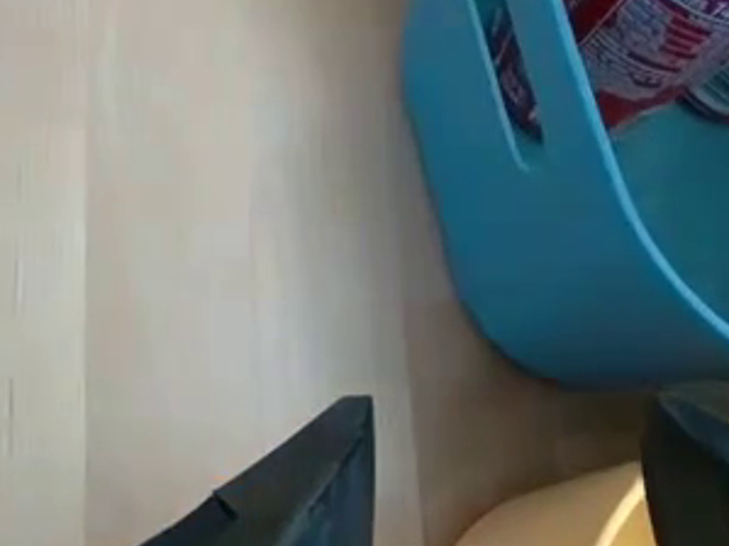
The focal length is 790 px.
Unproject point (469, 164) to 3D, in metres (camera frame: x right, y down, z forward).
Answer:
(0.030, -0.030, 0.222)

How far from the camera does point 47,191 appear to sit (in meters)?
0.235

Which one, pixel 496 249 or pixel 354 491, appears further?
pixel 496 249

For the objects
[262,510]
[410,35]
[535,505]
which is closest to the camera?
[262,510]

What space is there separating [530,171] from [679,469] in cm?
10.9

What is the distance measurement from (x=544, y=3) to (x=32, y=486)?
17.3 cm

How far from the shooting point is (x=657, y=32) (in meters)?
0.224

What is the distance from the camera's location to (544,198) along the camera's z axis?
0.603 ft

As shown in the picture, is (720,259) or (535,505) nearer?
(535,505)

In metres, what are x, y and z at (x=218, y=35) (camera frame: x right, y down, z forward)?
(-0.046, -0.076, 0.263)

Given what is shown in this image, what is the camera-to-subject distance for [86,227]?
235mm

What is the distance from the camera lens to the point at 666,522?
0.094 metres

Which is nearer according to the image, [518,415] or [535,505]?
[535,505]

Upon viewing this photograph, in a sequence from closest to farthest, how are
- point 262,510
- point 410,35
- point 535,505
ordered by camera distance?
point 262,510, point 535,505, point 410,35

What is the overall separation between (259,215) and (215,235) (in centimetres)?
1.5

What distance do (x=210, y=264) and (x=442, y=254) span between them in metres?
0.073

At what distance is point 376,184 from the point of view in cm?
26.2

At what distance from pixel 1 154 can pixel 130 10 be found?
61 millimetres

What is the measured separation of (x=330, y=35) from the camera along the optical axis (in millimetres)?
273

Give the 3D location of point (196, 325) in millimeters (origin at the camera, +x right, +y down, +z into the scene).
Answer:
(-48, 15, 234)

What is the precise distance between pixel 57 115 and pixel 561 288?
0.508 feet

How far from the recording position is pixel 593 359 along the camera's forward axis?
0.671 feet

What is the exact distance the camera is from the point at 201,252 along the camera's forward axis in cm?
24.1
